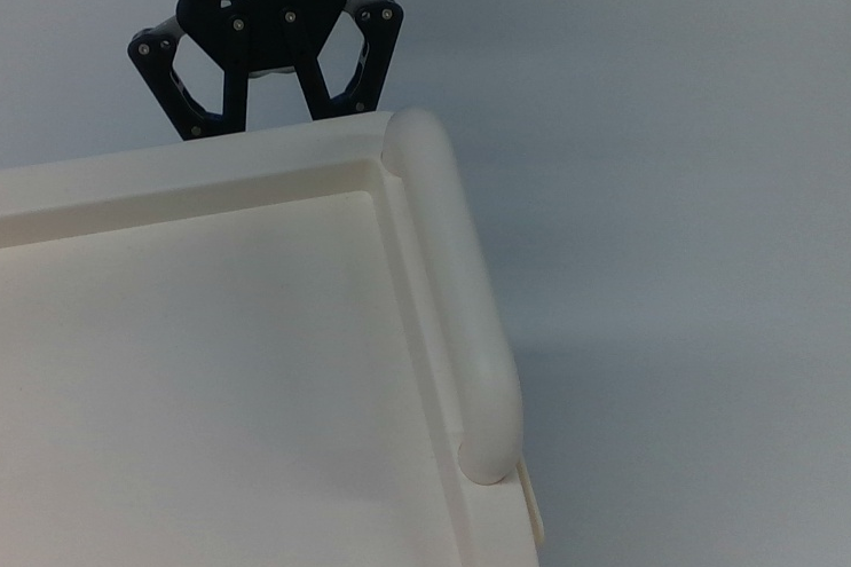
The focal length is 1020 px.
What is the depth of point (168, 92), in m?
0.502
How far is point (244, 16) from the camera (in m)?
0.485
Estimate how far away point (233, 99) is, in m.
0.500
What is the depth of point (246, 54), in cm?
49.3
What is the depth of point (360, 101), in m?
0.509
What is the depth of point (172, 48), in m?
0.503
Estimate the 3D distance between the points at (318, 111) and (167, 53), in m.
0.079
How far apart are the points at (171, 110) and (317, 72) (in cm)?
7.5
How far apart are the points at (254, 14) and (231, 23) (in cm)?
1.4
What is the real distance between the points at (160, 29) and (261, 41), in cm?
5.0
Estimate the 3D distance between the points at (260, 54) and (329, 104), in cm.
4.2
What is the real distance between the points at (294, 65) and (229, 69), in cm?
3.4
